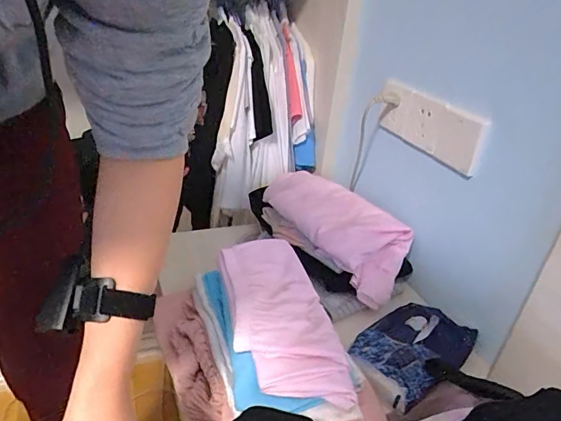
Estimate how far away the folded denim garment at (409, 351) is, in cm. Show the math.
Edges: (383, 402), (476, 329)
True size ~ 18.2 cm
Size in pixels = sqrt((476 - 383)**2 + (402 - 329)**2) = 118 px
Focal length ~ 420 px
Distance = focal length * true size / size in pixels = 420 * 18.2 / 118 = 64.8 cm
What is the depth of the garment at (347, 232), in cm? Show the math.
Edges: (266, 188), (398, 273)
True size ~ 30.5 cm
Size in pixels = sqrt((398 - 266)**2 + (273 - 188)**2) = 157 px
Distance = focal length * true size / size in pixels = 420 * 30.5 / 157 = 81.6 cm
